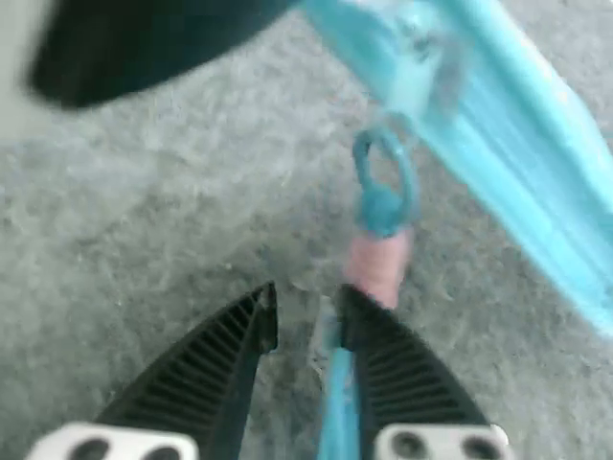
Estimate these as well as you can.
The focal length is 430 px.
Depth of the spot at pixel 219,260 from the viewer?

17 cm

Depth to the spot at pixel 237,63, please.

21 cm

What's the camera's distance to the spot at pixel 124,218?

17 cm

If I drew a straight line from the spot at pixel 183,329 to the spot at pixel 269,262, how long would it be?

4 cm

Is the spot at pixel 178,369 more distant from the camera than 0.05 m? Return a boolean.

true

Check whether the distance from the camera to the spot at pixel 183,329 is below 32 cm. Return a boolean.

true

